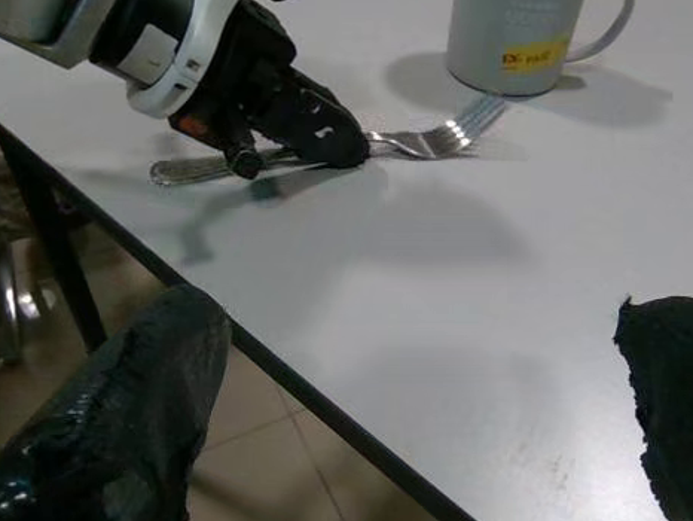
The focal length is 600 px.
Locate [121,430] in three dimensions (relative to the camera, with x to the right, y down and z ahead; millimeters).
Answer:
(-24, 18, 66)

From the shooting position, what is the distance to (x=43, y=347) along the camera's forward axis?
110.5 cm

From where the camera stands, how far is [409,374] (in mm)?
229

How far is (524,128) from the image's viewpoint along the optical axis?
0.348 metres

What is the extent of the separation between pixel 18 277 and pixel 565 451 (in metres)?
1.250

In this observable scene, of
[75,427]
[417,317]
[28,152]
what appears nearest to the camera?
[75,427]

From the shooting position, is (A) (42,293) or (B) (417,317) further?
(A) (42,293)

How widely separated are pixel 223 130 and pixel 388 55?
176 mm

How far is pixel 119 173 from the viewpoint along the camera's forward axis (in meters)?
0.305

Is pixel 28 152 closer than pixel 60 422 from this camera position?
No

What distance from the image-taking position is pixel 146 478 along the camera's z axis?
69mm

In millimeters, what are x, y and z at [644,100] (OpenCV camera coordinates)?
(189, -102, 376)

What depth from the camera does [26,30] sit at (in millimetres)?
214

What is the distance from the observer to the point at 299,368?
0.229 meters

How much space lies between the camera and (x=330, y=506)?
0.873m

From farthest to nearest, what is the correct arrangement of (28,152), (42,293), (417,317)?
1. (42,293)
2. (28,152)
3. (417,317)

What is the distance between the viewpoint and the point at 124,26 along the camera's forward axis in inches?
8.91

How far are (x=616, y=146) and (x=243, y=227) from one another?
215 mm

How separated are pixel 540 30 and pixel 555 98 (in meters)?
0.052

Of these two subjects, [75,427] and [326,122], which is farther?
[326,122]

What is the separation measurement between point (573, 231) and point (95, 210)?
0.742ft

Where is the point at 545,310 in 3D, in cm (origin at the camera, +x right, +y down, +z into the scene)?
(8.4, 2.1, 25.1)

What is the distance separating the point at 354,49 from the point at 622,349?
350mm
